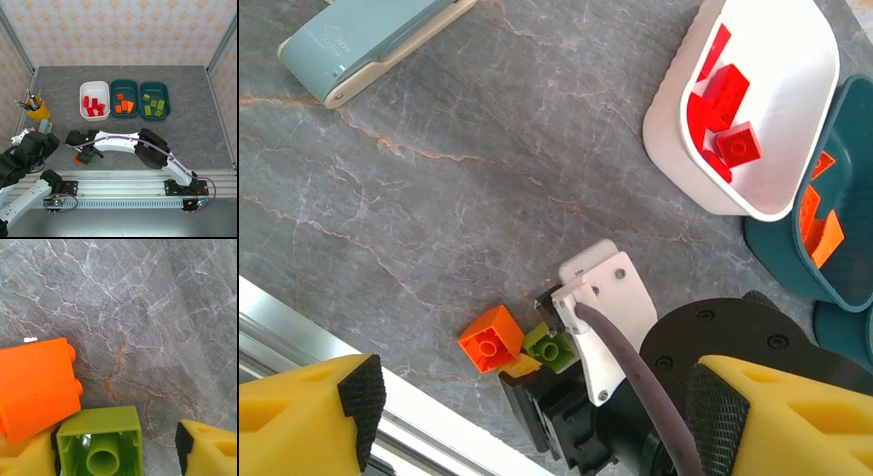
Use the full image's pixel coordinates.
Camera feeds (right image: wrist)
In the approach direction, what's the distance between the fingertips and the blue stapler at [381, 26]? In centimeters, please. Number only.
20.0
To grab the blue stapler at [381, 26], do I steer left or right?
left
